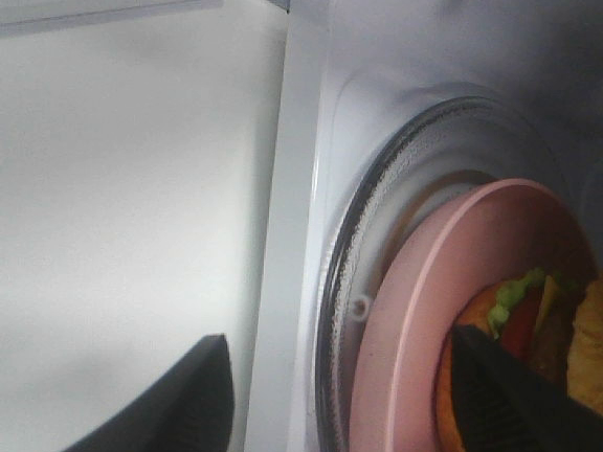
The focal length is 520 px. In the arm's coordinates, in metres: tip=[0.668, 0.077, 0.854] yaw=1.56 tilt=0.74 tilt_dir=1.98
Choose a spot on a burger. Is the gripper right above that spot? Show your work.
Burger: pixel (597, 338)
Going straight down, the gripper lands at: (146, 289)
Offset right in the image ≈ 0.123 m
Offset up in the image ≈ -0.016 m
Image right, in the arm's axes = (cos(yaw), sin(yaw)) = (cos(1.56), sin(1.56)) = (0.011, 1.000)
Image up, in the arm's axes = (-sin(yaw), cos(yaw)) = (-1.000, 0.011)
Move = offset right × image right + offset up × image up = 0.123 × (0.011, 1.000) + (-0.016) × (-1.000, 0.011) = (0.017, 0.123) m
New position = tip + move = (0.668, 0.077) + (0.017, 0.123) = (0.685, 0.200) m
Distance to move = √(0.017² + 0.123²) = 0.124 m
Lined up (within 0.02 m)? 0.124 ≥ 0.02, so no
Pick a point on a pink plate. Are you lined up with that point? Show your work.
Pink plate: pixel (508, 227)
Going straight down, the gripper lands at: (146, 289)
Offset right in the image ≈ 0.174 m
Offset up in the image ≈ 0.019 m
Image right, in the arm's axes = (cos(yaw), sin(yaw)) = (cos(1.56), sin(1.56)) = (0.011, 1.000)
Image up, in the arm's axes = (-sin(yaw), cos(yaw)) = (-1.000, 0.011)
Move = offset right × image right + offset up × image up = 0.174 × (0.011, 1.000) + 0.019 × (-1.000, 0.011) = (-0.017, 0.174) m
New position = tip + move = (0.668, 0.077) + (-0.017, 0.174) = (0.651, 0.251) m
Distance to move = √((-0.017)² + 0.174²) = 0.175 m
Lined up (within 0.02 m)? 0.175 ≥ 0.02, so no
